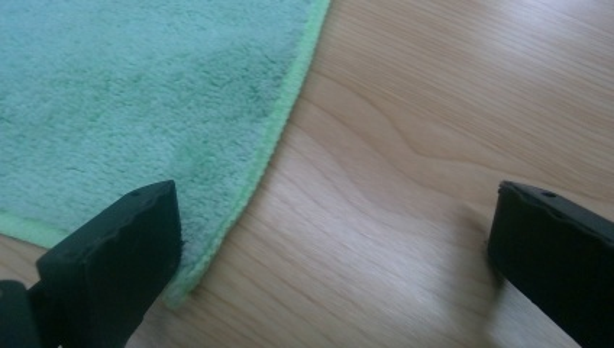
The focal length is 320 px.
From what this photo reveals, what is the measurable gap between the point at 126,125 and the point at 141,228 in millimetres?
50

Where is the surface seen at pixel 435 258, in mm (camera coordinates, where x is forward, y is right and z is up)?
(96, 39, -26)

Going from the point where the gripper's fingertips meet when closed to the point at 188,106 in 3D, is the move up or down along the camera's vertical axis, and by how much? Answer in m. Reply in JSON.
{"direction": "up", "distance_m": 0.029}

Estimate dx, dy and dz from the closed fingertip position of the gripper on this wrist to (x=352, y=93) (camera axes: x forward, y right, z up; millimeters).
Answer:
(9, 9, 37)

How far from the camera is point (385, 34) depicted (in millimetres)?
135

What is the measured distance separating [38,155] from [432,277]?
127 millimetres

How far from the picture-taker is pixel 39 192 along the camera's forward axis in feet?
0.305

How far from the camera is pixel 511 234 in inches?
2.98

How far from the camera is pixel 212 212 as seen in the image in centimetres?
8.9

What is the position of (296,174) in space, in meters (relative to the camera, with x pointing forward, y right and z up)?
(0.108, -0.004, 0.000)

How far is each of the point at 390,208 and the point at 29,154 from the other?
0.379ft

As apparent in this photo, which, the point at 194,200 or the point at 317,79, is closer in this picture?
the point at 194,200

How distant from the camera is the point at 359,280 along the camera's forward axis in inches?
3.67

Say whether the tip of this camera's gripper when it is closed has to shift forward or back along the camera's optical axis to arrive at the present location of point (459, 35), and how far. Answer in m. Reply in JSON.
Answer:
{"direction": "forward", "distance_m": 0.022}

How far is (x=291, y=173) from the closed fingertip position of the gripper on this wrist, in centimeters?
1.6

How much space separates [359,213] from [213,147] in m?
0.051

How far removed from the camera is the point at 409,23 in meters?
0.137

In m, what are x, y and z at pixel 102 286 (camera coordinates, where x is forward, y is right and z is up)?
(0.056, -0.037, -0.020)

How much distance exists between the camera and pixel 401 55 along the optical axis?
0.130 m

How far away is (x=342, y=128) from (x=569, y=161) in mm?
80

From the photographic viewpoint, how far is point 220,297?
3.61 inches

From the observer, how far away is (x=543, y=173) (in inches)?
4.21

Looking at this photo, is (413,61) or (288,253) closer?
(288,253)

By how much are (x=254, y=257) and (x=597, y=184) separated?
0.381 feet
